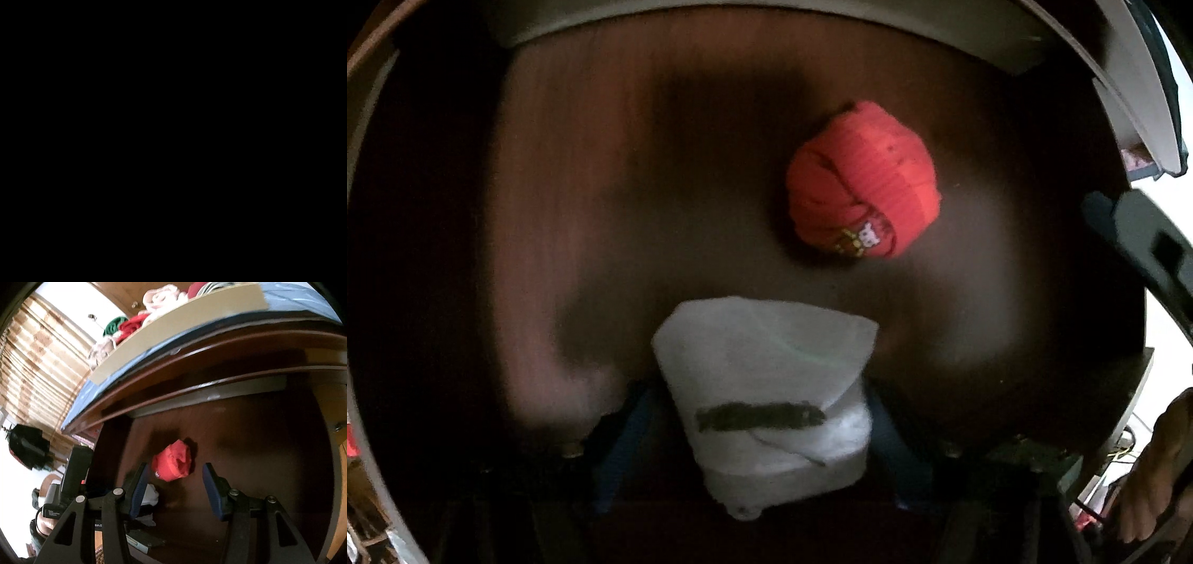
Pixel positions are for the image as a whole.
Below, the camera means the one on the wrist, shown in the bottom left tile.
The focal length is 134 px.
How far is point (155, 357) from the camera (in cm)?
11.4
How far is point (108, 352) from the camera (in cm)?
17.0
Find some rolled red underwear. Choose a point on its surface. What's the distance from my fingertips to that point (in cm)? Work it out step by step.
Where the fingertips would meet: pixel (176, 468), depth ≈ 12.9 cm
Rolled red underwear: pixel (172, 464), depth ≈ 20.1 cm
Ahead = object depth - fingertip depth = 20.1 - 12.9 = 7.2 cm
Right of the fingertips ≈ -0.5 cm
Down from the fingertips ≈ 1.4 cm
Straight-line distance = √(ahead² + right² + down²) = √(7.2² + (-0.5)² + 1.4²) = 7.4 cm
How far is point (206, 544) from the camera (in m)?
0.138
